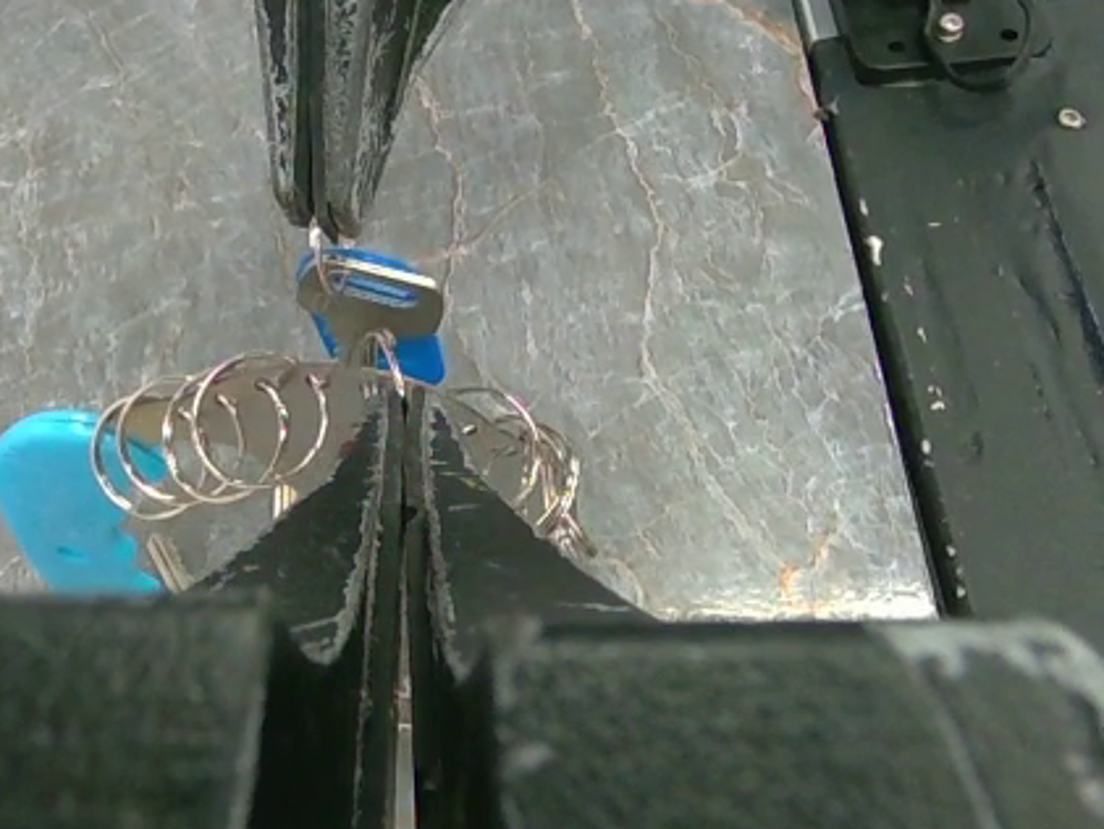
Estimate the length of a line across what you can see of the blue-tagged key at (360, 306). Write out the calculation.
True size ≈ 2.4 cm
Edges: (296, 288), (437, 328)
Size in the image = √((437 - 296)² + (328 - 288)²) = 147 px
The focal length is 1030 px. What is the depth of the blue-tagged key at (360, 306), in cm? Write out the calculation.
Depth = focal length · true size / size in the image = 1030 · 2.4 / 147 = 16.8 cm
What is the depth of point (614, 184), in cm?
38.1
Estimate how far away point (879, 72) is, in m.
0.38
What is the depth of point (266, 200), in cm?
40.3
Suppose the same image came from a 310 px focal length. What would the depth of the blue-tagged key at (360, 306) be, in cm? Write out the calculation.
Depth = focal length · true size / size in the image = 310 · 2.4 / 147 = 5.1 cm
